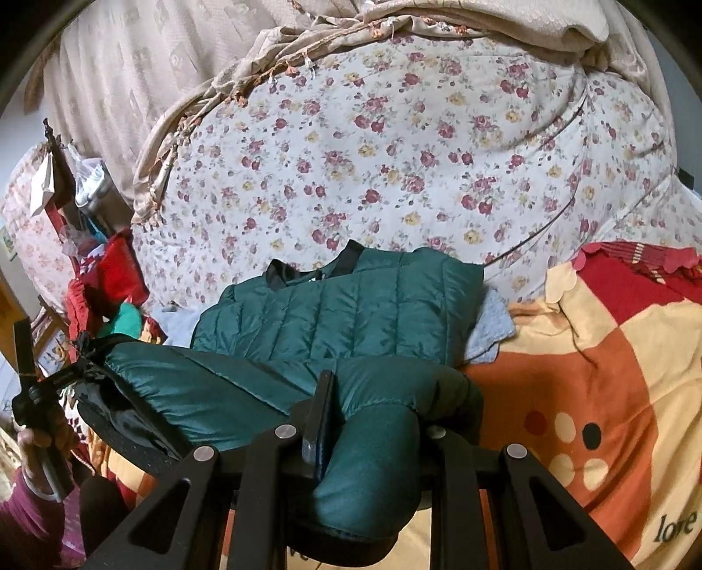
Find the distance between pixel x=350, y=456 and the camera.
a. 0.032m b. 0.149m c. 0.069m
c.

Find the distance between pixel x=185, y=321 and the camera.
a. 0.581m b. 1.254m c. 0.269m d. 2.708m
a.

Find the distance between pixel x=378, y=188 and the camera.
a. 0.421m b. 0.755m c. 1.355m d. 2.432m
a.

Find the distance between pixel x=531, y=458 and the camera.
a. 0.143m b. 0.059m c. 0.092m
b.

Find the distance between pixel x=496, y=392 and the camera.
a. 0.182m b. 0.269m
b.

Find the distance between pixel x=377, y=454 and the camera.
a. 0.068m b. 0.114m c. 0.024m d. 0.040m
a.

